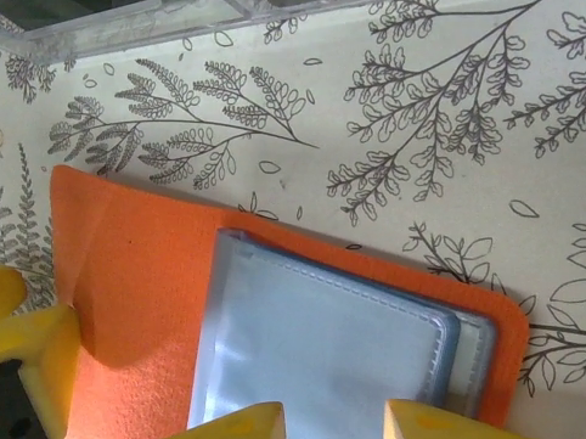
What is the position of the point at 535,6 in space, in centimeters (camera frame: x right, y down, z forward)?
(4.5, -3.9, 8.6)

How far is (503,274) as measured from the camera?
9.0 cm

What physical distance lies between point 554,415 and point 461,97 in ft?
0.21

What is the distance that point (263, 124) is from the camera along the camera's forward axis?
122 millimetres

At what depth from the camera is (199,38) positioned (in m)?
0.13

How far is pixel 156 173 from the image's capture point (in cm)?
14.5

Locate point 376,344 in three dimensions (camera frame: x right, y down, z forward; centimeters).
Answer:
(1.7, 2.6, 9.6)

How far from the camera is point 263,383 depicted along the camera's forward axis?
11.3cm

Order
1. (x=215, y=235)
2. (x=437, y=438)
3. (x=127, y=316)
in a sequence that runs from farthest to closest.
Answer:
(x=127, y=316)
(x=215, y=235)
(x=437, y=438)

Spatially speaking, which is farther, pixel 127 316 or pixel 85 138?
pixel 85 138

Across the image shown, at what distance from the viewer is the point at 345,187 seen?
0.359ft

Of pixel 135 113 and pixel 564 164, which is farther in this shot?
pixel 135 113

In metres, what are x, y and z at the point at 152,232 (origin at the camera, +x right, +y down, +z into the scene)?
(-0.039, 0.004, 0.136)

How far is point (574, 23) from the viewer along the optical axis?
82mm

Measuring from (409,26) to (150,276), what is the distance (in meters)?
0.09

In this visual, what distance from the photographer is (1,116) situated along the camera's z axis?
19.4 cm

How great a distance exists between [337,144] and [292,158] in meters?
0.01

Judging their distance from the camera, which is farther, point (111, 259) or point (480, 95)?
point (111, 259)

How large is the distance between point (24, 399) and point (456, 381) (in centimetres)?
11.0

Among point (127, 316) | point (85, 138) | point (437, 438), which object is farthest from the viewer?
point (85, 138)

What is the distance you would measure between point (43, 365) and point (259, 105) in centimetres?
9.1

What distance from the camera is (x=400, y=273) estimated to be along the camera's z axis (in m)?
0.10
